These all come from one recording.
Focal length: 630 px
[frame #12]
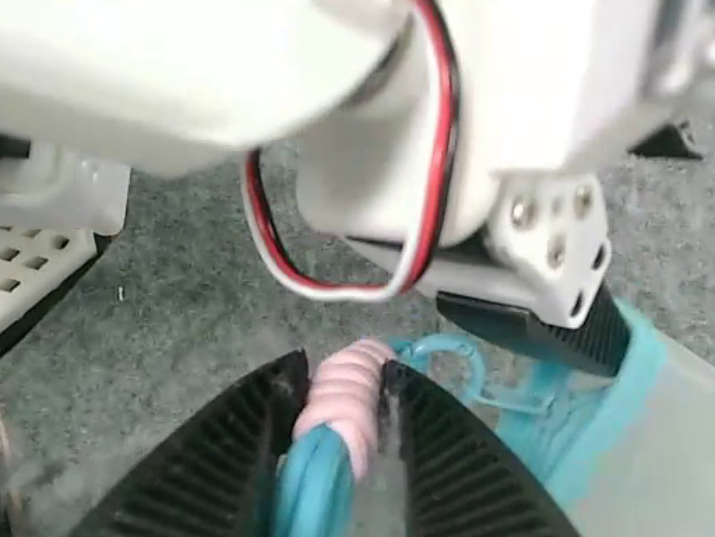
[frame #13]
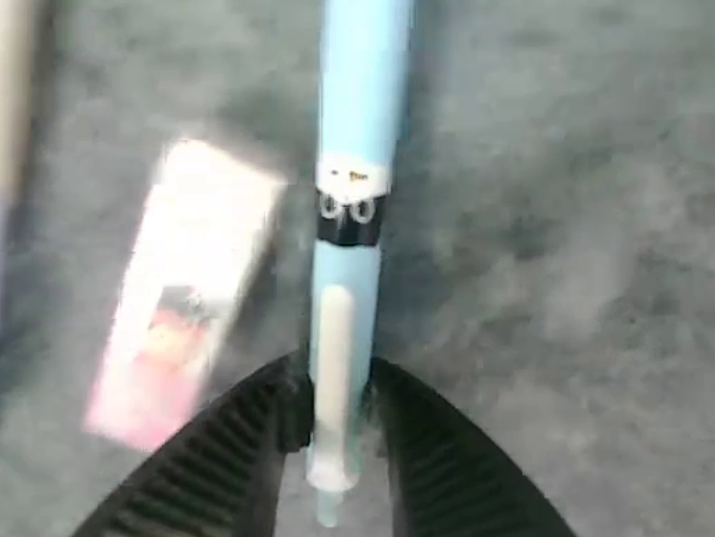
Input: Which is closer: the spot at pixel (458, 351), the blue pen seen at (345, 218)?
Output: the blue pen seen at (345, 218)
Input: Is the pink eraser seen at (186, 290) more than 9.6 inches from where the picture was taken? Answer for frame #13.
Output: no
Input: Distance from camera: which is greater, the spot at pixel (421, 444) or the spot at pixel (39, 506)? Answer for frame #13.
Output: the spot at pixel (39, 506)
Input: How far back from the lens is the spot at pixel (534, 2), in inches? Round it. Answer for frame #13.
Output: 4 inches
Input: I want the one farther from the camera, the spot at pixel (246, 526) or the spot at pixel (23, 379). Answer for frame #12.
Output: the spot at pixel (23, 379)
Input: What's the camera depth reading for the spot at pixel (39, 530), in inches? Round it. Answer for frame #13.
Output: 6 inches
